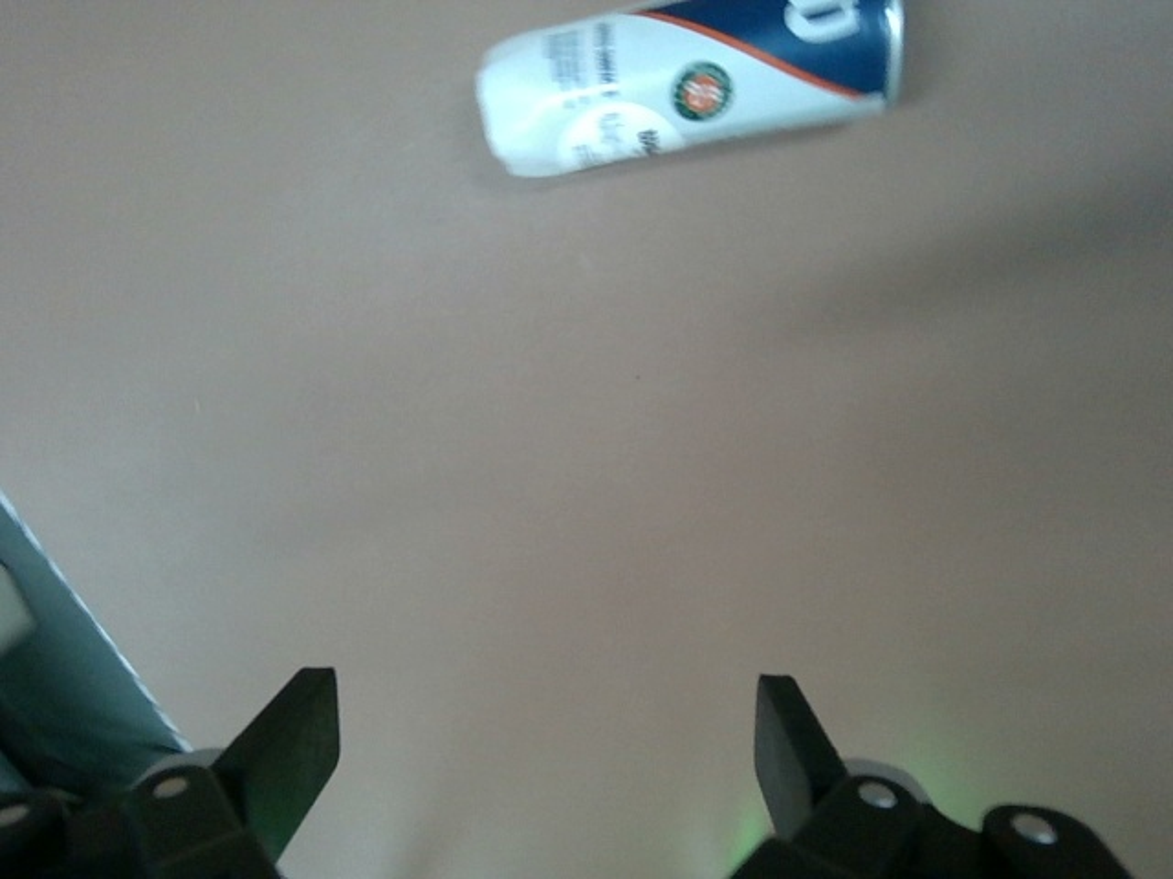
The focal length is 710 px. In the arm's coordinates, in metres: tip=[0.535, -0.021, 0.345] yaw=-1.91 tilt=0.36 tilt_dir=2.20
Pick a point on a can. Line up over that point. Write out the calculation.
Can: at (633, 83)
Where the gripper would land: (682, 350)
Offset right in the picture: about -0.022 m
Offset up in the picture: about 0.156 m
Picture right, in the arm's axes = (cos(yaw), sin(yaw)) = (cos(-1.91), sin(-1.91)) = (-0.333, -0.943)
Picture up, in the arm's axes = (-sin(yaw), cos(yaw)) = (0.943, -0.333)
Move = offset right * picture right + offset up * picture up = -0.022 * (-0.333, -0.943) + 0.156 * (0.943, -0.333) = (0.154, -0.031) m
Goal = tip + move = (0.535, -0.021) + (0.154, -0.031) = (0.689, -0.052) m
Length of the move = sqrt(0.154^2 + (-0.031)^2) = 0.157 m
Lined up before the move (within 0.02 m)? 0.157 >= 0.02, so no
